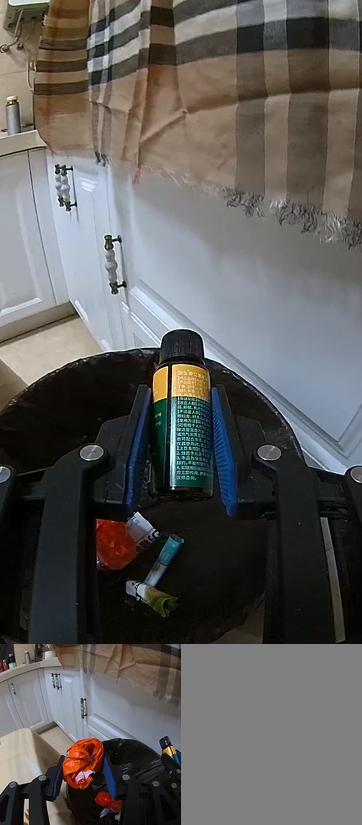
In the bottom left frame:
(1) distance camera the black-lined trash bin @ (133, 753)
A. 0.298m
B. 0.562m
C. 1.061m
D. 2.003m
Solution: A
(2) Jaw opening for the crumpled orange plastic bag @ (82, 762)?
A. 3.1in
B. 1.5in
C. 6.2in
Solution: B
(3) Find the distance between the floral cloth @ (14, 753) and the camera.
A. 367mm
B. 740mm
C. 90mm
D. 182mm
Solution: D
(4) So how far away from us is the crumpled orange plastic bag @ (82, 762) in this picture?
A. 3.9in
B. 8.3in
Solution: A
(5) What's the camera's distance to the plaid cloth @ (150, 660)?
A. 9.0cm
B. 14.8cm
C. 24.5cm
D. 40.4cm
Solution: B
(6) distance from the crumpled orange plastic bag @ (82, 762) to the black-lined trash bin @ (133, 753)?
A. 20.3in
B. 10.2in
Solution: B
